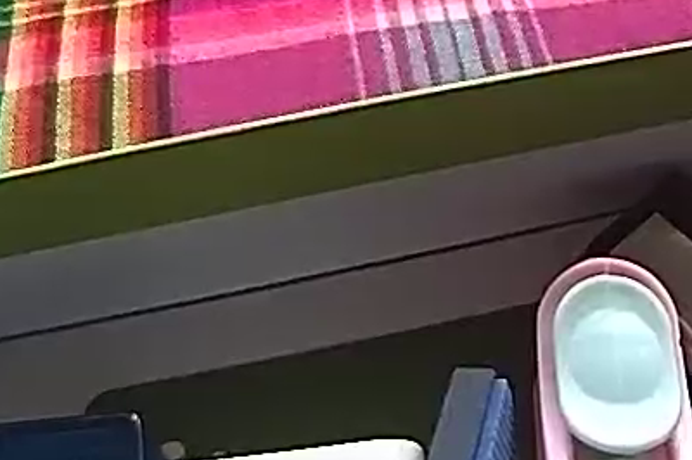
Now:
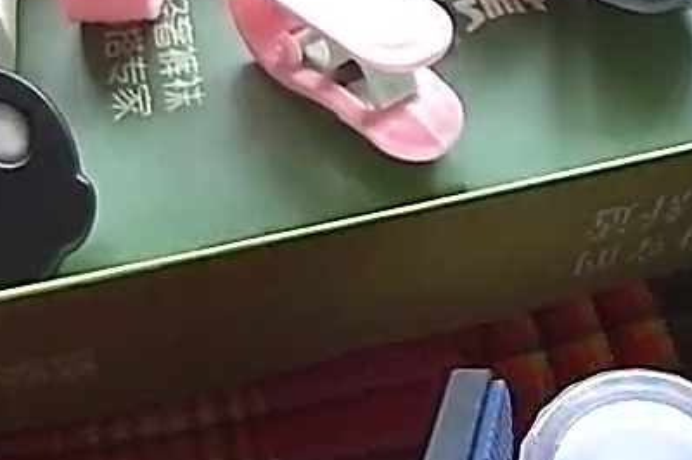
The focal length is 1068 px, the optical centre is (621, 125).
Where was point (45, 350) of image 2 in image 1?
out of view
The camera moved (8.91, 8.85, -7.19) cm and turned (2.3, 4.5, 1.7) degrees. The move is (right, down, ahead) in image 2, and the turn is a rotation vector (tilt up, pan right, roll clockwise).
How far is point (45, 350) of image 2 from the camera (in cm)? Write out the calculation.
In image 1: out of view, so can't triangulate
Estimated depth ≈ 12.2 cm
